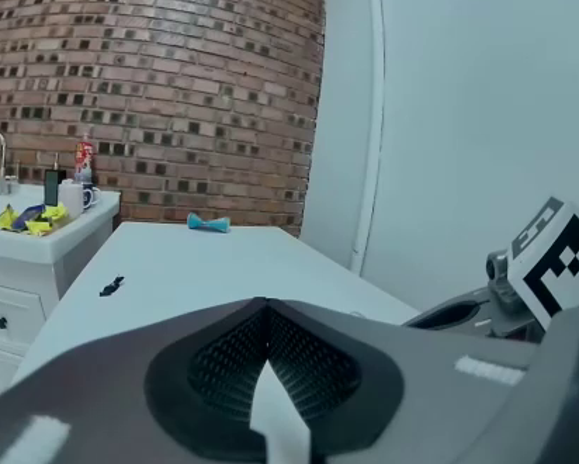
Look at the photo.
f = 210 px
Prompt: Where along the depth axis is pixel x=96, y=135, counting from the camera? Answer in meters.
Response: It's 0.555 meters away.

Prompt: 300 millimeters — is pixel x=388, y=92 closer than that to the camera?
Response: no

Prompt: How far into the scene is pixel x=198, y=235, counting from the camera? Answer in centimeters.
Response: I'd estimate 62.6 centimeters.

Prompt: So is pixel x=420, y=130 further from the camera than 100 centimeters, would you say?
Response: no

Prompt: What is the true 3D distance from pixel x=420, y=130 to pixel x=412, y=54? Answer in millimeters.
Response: 269 millimeters or so.

